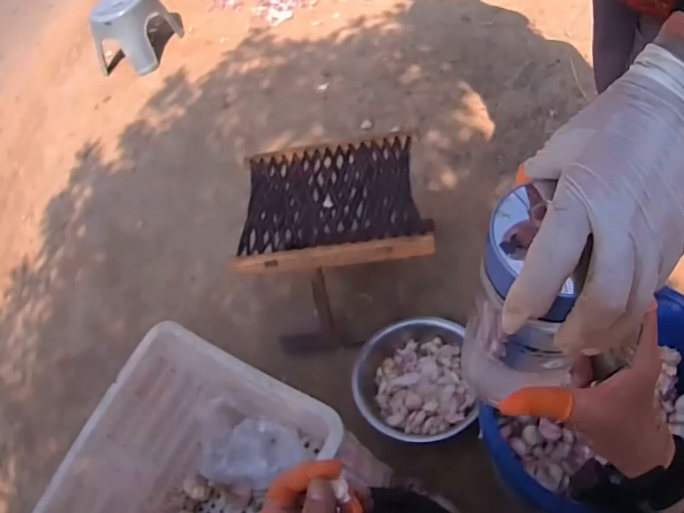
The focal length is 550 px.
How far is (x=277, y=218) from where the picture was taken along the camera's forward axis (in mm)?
927

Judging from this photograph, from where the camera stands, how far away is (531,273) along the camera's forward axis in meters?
0.221

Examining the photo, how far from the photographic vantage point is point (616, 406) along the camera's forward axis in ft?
0.960

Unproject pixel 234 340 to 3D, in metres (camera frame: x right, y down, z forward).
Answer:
(-0.237, 0.185, 1.171)

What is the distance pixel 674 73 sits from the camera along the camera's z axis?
0.701 feet

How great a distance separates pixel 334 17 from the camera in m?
1.876

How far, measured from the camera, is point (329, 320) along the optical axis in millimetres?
1066

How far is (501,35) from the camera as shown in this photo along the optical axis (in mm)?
1646

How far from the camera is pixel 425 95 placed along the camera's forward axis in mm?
1499

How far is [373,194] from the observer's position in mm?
912

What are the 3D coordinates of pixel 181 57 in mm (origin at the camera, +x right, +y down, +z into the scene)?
(-660, -751, 1996)

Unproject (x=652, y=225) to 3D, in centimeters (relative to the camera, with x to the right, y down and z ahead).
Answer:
(13.5, -1.1, 21.2)
